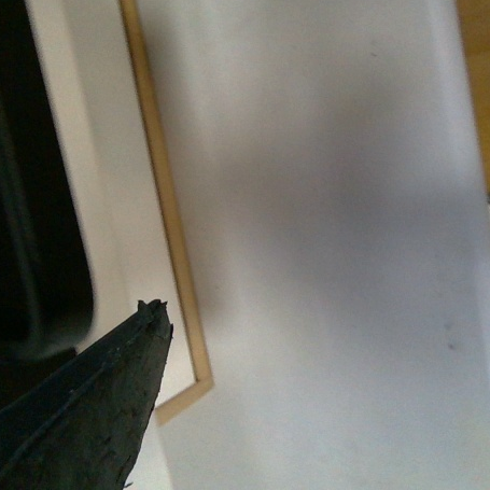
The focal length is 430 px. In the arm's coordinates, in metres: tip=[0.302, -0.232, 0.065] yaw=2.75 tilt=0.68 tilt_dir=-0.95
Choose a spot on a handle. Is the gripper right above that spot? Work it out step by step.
Handle: at (11, 221)
Going straight down, the gripper lands at: (465, 241)
Gap right in the picture ≈ -0.063 m
Gap up in the picture ≈ 0.021 m
Picture right, in the arm's axes = (cos(yaw), sin(yaw)) = (cos(2.75), sin(2.75)) = (-0.924, 0.382)
Picture up, in the arm's axes = (-sin(yaw), cos(yaw)) = (-0.382, -0.924)
Move = gap right × picture right + gap up × picture up = -0.063 × (-0.924, 0.382) + 0.021 × (-0.382, -0.924) = (0.050, -0.043) m
Goal = tip + move = (0.302, -0.232) + (0.050, -0.043) = (0.352, -0.275) m
Length of the move = √(0.050² + (-0.043)²) = 0.066 m
Lined up (within 0.02 m)? 0.066 ≥ 0.02, so no
